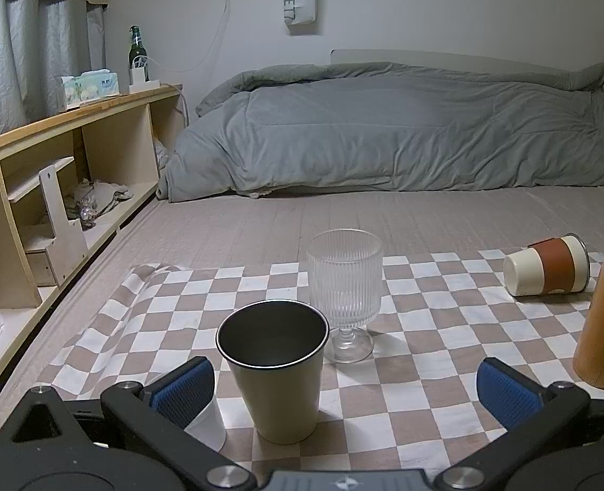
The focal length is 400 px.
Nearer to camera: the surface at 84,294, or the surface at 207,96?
the surface at 84,294
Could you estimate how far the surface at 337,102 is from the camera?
approximately 116.5 centimeters
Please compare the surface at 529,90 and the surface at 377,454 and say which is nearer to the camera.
the surface at 377,454
